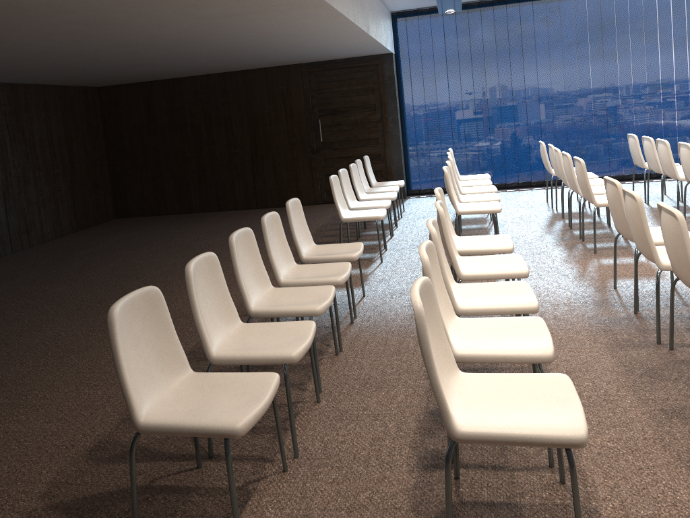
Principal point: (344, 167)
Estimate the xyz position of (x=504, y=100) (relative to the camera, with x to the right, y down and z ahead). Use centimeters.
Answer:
(263, -110, 976)

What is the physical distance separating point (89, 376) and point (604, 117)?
844 cm

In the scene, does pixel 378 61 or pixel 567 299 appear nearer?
pixel 567 299

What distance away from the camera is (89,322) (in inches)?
196

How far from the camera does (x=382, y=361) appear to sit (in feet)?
11.9

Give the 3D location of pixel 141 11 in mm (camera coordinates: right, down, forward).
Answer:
(-1559, -1196, 4517)

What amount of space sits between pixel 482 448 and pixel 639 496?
2.10ft

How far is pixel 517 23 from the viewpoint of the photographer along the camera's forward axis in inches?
378

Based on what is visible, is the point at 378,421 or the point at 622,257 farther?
the point at 622,257

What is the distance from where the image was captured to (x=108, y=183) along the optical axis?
35.9ft

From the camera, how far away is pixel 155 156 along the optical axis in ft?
35.4

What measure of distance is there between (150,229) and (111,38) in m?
4.50

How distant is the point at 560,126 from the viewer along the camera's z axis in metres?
9.65

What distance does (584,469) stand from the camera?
2.41 metres

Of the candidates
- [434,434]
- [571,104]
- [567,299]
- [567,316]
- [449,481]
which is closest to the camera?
[449,481]

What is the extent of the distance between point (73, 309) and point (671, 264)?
4859 millimetres

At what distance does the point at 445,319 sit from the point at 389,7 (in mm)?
7481

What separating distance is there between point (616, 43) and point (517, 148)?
2.24 m

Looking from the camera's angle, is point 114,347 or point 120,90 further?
point 120,90

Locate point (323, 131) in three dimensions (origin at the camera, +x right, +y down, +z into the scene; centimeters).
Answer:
(-38, -62, 1022)

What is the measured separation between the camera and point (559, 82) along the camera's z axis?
9.59m

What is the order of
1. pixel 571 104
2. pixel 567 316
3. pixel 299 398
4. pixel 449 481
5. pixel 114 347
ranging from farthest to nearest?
pixel 571 104
pixel 567 316
pixel 299 398
pixel 114 347
pixel 449 481

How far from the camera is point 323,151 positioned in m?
10.2
